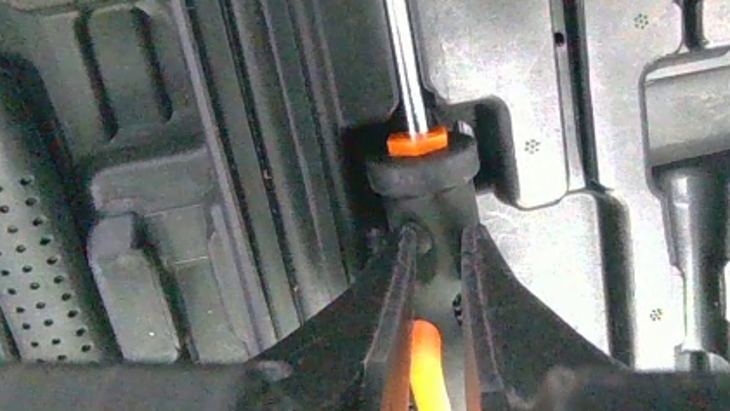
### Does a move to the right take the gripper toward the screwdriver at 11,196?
No.

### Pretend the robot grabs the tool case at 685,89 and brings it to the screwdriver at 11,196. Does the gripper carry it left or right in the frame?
Left.

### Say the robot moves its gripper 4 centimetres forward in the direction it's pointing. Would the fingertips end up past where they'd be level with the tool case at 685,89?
Yes.

